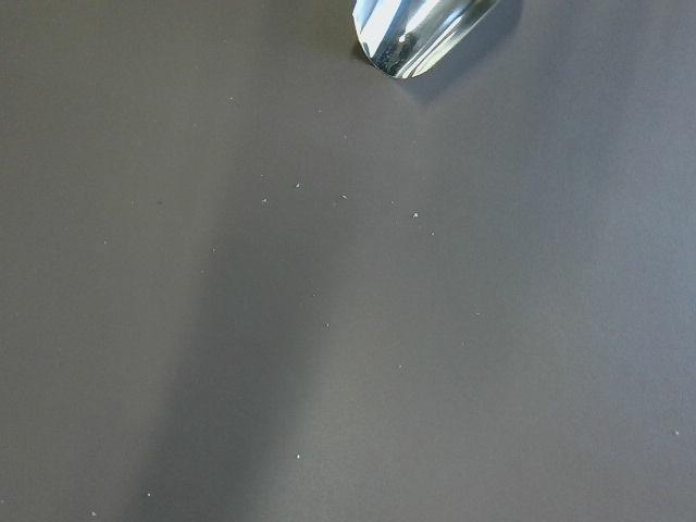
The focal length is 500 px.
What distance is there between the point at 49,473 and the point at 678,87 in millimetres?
527

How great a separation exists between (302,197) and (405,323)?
116 mm

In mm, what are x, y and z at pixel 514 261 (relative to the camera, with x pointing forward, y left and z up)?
(348, -115, -1)

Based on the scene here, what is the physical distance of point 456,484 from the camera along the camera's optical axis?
345 millimetres

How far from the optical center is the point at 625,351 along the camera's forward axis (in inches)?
13.35

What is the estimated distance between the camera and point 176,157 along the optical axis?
0.373 metres

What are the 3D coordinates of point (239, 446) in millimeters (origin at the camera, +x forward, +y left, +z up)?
(359, 78, -134)

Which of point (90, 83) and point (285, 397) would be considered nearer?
point (285, 397)

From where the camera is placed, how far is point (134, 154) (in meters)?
0.376

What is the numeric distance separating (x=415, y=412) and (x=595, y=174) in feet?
0.676

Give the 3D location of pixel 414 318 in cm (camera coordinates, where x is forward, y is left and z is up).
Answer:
(35.2, -4.6, -4.1)

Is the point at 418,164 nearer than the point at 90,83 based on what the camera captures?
Yes

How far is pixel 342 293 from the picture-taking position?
358 millimetres

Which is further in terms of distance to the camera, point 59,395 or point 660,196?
point 59,395

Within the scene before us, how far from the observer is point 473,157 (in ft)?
1.161

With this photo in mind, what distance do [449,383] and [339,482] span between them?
104 mm

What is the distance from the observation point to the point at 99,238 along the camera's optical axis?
375mm

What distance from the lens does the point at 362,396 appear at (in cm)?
35.3

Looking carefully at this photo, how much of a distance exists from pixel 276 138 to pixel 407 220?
11.2 centimetres

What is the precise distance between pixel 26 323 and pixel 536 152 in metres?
0.393

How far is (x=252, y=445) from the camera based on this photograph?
358 millimetres
